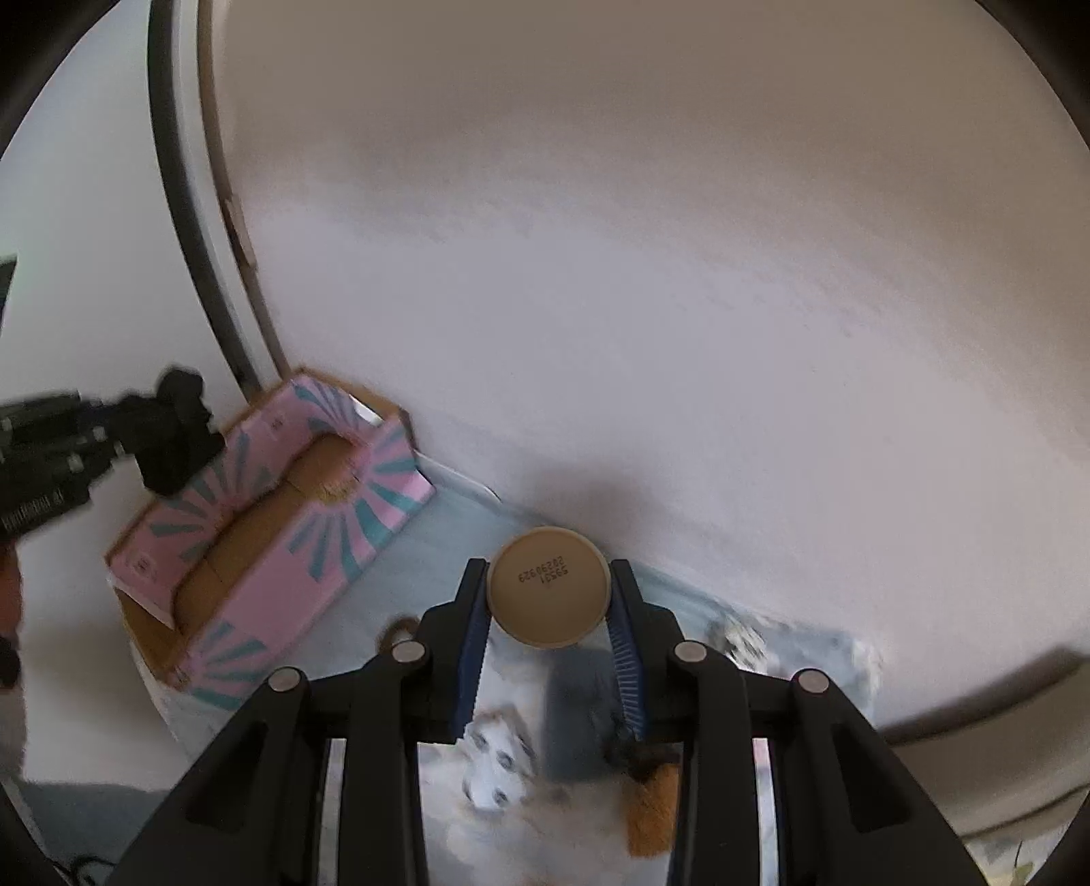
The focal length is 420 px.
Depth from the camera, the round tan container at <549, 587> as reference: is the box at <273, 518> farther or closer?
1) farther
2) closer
1) farther
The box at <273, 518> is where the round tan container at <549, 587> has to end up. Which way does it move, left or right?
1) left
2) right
1) left
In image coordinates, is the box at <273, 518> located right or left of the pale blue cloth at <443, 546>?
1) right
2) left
2) left
